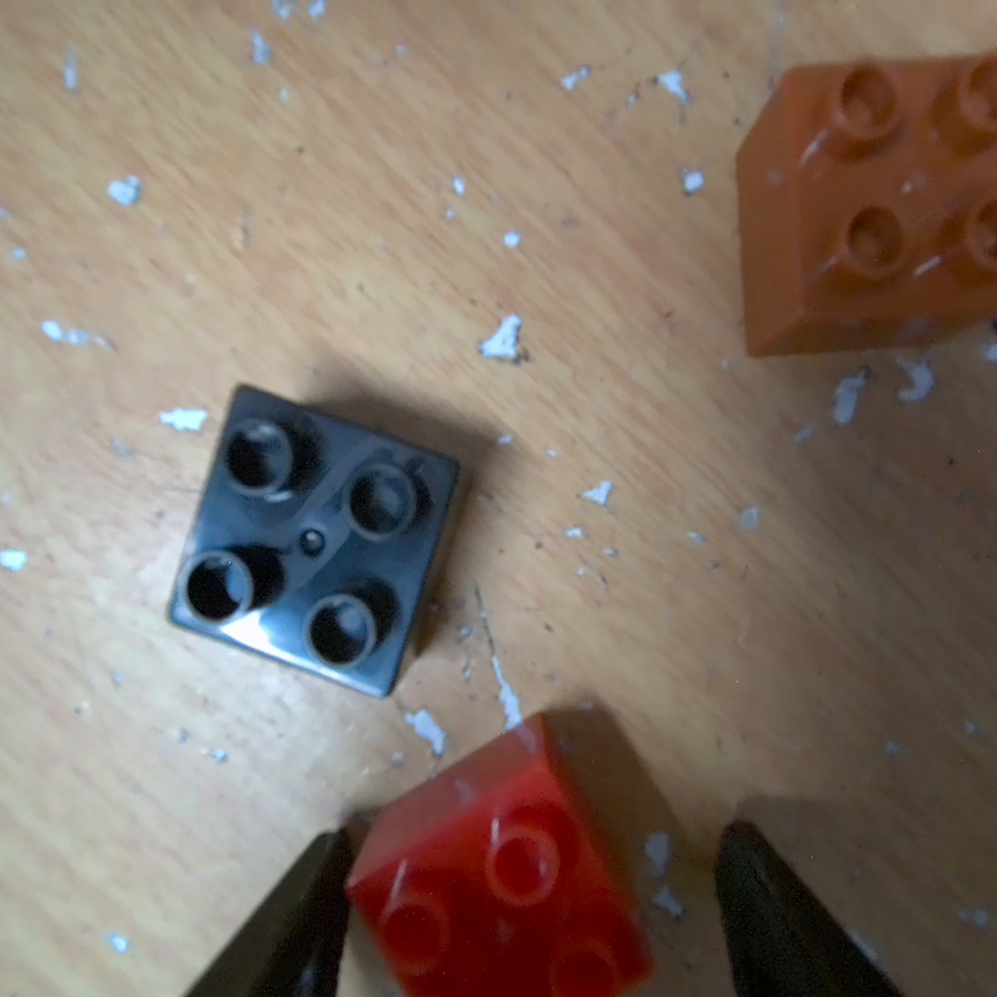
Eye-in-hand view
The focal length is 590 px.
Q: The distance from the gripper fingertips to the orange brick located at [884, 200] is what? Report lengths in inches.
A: 4 inches.
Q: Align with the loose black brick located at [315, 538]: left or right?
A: left
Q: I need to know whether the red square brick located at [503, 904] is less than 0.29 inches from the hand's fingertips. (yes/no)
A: no
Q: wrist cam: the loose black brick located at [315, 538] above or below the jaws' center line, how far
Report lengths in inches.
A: 2 inches up.
